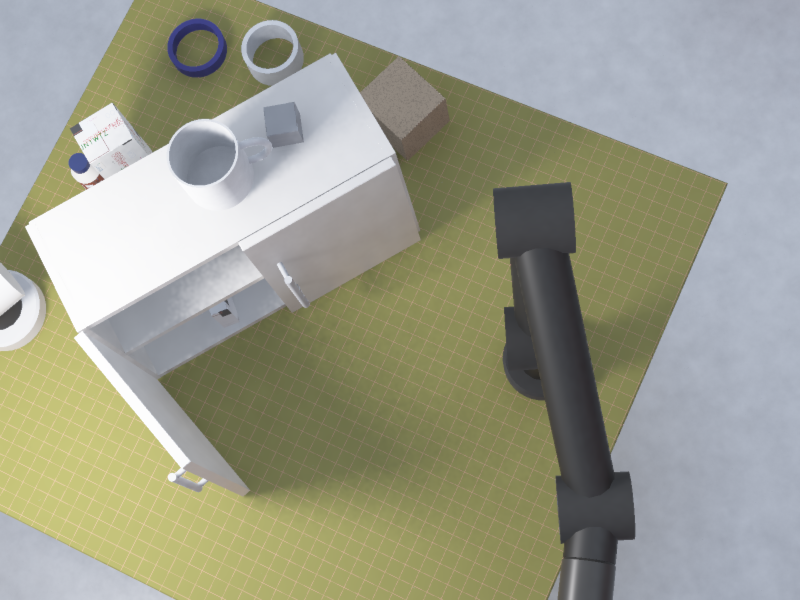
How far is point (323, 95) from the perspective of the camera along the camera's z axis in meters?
1.72

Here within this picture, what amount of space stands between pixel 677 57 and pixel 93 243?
170.9cm

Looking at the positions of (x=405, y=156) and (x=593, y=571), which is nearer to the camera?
(x=593, y=571)

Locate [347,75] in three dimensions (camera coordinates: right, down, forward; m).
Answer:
(-0.069, -0.297, 1.720)

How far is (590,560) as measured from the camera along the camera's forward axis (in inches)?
65.27

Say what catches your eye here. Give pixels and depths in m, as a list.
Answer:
- box (109, 141): 1.894 m

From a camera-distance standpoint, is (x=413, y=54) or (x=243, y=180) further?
(x=413, y=54)

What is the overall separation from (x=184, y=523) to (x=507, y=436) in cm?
49.6

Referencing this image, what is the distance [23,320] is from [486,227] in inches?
28.62

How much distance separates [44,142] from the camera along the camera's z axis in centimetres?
309.9

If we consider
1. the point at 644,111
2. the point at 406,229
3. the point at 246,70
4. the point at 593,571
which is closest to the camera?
the point at 593,571

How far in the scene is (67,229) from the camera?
171.0 cm

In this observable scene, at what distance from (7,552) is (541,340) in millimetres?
1686

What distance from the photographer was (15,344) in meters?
2.01

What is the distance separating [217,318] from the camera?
193.6 centimetres

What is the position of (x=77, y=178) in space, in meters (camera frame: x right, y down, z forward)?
(-0.500, -0.188, 2.019)

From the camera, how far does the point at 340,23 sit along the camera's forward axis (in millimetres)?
3090

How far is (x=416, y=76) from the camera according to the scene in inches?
77.75
